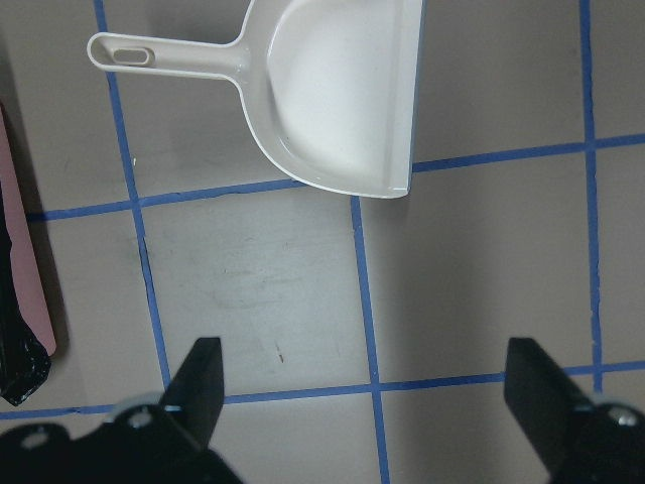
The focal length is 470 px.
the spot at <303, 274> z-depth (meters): 0.514
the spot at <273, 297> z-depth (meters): 0.521
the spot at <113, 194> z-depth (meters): 0.517
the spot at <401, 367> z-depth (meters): 0.522
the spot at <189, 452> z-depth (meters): 0.090
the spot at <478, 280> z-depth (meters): 0.498
